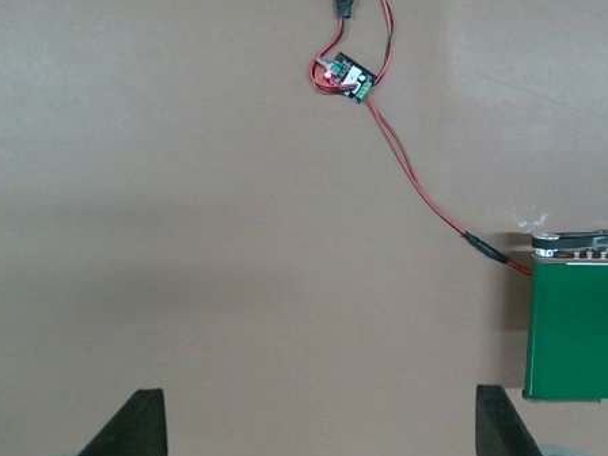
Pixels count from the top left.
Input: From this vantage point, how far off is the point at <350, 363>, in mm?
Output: 625 mm.
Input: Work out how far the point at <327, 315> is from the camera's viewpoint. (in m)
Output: 0.616 m.
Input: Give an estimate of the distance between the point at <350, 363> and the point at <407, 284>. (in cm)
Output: 11.5 cm.
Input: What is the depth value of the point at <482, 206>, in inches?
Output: 22.9 in.
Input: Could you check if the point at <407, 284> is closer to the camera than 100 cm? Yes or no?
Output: Yes.
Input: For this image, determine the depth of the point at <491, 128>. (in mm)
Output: 564 mm.
